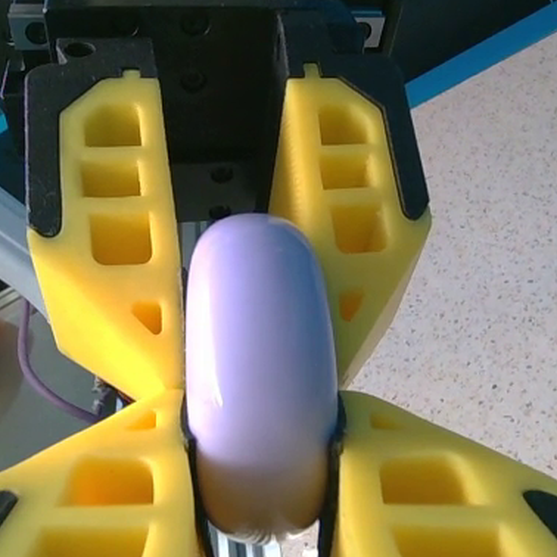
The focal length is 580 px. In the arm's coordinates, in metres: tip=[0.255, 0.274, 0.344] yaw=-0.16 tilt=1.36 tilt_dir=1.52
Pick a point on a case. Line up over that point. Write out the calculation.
Case: at (260, 342)
Going straight down, the gripper lands at: (267, 427)
Error right in the image ≈ 0.013 m
Error up in the image ≈ -0.005 m (measured parallel to the ground, though from here the point appears above the landing spot)
Image right, in the arm's axes = (cos(yaw), sin(yaw)) = (cos(-0.16), sin(-0.16)) = (0.987, -0.159)
Image up, in the arm's axes = (-sin(yaw), cos(yaw)) = (0.159, 0.987)
Move = error right × image right + error up × image up = 0.013 × (0.987, -0.159) + (-0.005) × (0.159, 0.987) = (0.012, -0.007) m
Goal = tip + move = (0.255, 0.274) + (0.012, -0.007) = (0.267, 0.267) m
Length of the move = √(0.012² + (-0.007)²) = 0.014 m
Lined up already (within 0.02 m)? 0.014 < 0.02, so yes
